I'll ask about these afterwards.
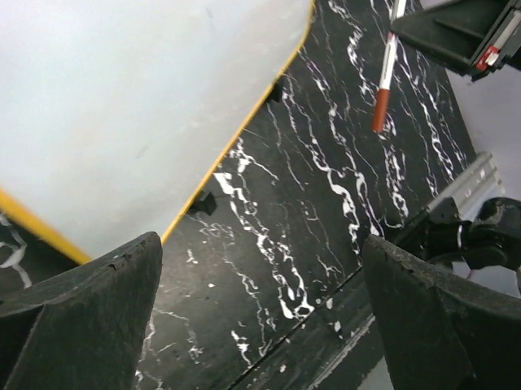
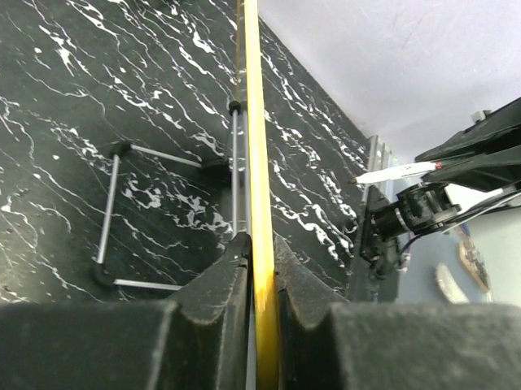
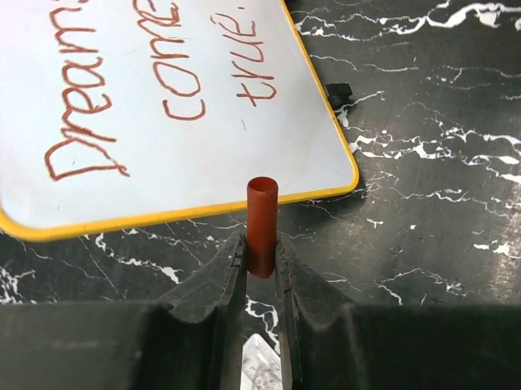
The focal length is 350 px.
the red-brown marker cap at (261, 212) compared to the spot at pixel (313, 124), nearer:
the red-brown marker cap at (261, 212)
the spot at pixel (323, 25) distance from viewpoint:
39.4 cm
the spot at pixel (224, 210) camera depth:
24.4 cm
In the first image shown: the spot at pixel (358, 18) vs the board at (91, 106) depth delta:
36.6 cm
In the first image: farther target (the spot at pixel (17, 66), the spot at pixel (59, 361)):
the spot at pixel (17, 66)
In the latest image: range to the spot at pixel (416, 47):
34.9 cm
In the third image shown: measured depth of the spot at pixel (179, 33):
29.4 cm
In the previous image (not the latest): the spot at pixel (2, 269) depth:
26.9 cm
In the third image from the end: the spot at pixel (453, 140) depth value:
63.7 cm
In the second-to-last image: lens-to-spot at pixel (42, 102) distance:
34.7 cm
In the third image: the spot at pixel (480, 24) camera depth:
32.9 cm
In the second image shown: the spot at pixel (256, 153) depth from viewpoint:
13.2 cm
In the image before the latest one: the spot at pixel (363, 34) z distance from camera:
72.8 cm
